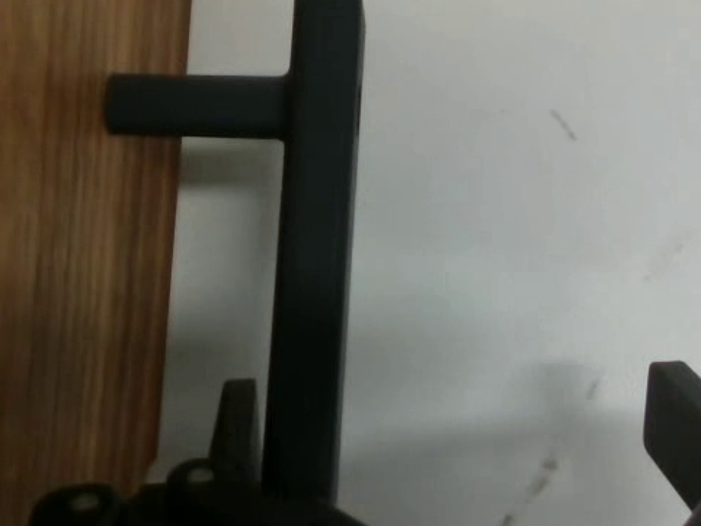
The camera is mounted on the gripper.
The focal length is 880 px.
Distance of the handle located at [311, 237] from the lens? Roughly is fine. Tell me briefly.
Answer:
Roughly 0.17 m.
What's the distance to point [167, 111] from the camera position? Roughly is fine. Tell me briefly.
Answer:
Maybe 0.18 m.
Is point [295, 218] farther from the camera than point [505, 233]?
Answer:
No
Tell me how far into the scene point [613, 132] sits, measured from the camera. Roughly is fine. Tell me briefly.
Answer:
I'd say 0.24 m.
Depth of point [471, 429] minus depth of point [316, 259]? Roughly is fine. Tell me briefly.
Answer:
Roughly 0.06 m farther from the camera.
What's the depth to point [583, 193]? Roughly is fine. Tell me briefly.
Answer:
It's about 0.23 m away.
